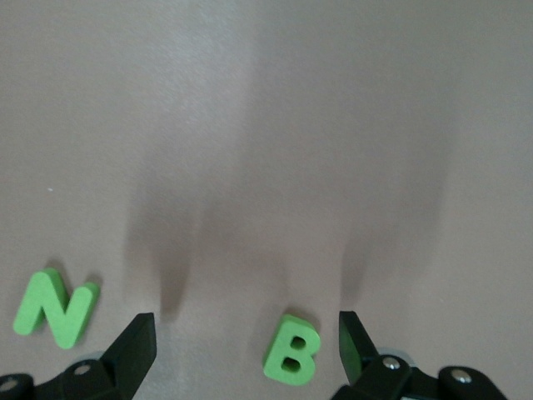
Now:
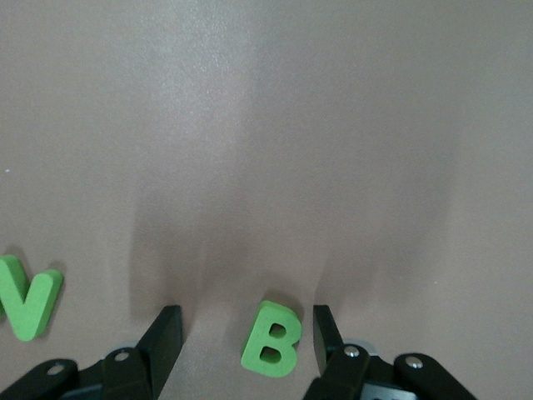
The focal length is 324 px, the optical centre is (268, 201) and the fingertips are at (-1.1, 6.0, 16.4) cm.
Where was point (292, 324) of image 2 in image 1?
[311, 337]
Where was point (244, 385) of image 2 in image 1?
[266, 392]
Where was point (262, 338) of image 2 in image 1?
[284, 350]
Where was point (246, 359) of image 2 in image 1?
[268, 368]
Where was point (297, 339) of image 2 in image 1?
[316, 350]
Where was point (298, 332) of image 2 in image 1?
[317, 344]
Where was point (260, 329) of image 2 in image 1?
[281, 341]
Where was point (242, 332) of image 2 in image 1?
[263, 342]
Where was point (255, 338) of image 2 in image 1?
[277, 350]
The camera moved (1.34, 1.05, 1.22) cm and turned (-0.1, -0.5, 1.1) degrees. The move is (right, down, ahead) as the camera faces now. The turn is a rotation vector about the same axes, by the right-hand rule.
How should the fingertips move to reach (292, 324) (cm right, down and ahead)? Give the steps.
Same point in image 1: (311, 337)
Lens distortion: small
With the camera's turn undone = (311, 337) rotated by (0.1, 0.5, -1.1) degrees = (316, 336)
Disparity in x = 316 − 292 = 24 px
Pixels from centre = 316 − 268 = 48 px
Depth = (focal length × move right − pixels from centre × move ahead) / disparity = (324 × 1.34 − 48 × 1.22) / 24 = (434.16 − 58.56) / 24 = 375.6 / 24 = 15.7 cm
Right of the camera = (x − centre x) × depth / focal length = (292 − 268) × 15.7 / 324 = 1.2 cm
Down from the camera = (y − centre y) × depth / focal length = (324 − 201) × 15.7 / 324 = 6.0 cm
From the fingertips = (right, down, depth) − fingertips = (1.2, 6.0, 15.7) − (-1.1, 6.0, 16.4) = (2.3, 0.0, -0.7) cm
If I closed now, would that point be between the fingertips? maybe
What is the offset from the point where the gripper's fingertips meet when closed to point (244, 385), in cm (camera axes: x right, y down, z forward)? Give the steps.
Same point in image 1: (266, 392)
Lens distortion: small
With the camera's turn undone = (266, 392) rotated by (0.1, 0.5, -1.1) degrees = (272, 391)
Disparity in x = 272 − 244 = 28 px
Pixels from centre = 272 − 268 = 4 px
Depth = (focal length × move right − pixels from centre × move ahead) / disparity = (324 × 1.34 − 4 × 1.22) / 28 = (434.16 − 4.88) / 28 = 429.28 / 28 = 15.3 cm
Right of the camera = (x − centre x) × depth / focal length = (244 − 268) × 15.3 / 324 = -1.1 cm
Down from the camera = (y − centre y) × depth / focal length = (385 − 201) × 15.3 / 324 = 8.7 cm
From the fingertips = (right, down, depth) − fingertips = (-1.1, 8.7, 15.3) − (-1.1, 6.0, 16.4) = (0.0, 2.7, -1.1) cm
If I closed now, would that point be between the fingertips? no
